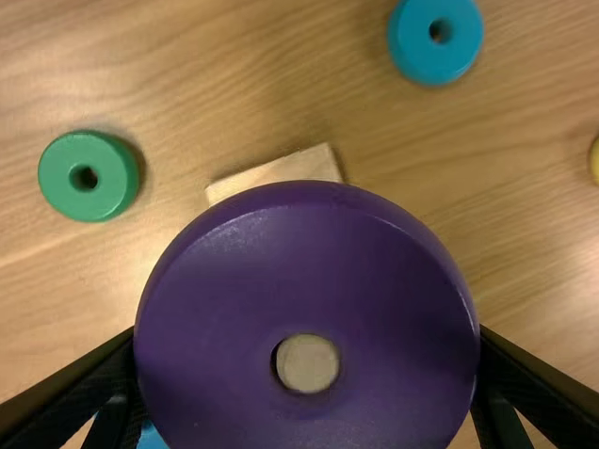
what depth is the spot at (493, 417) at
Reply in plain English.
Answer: I'd say 67 mm.
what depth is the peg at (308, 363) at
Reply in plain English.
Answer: I'd say 75 mm.
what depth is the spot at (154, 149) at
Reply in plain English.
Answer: I'd say 246 mm.
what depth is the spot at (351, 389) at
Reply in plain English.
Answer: I'd say 76 mm.
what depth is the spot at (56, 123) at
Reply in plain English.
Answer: I'd say 237 mm.
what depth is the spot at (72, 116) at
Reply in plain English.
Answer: I'd say 237 mm.
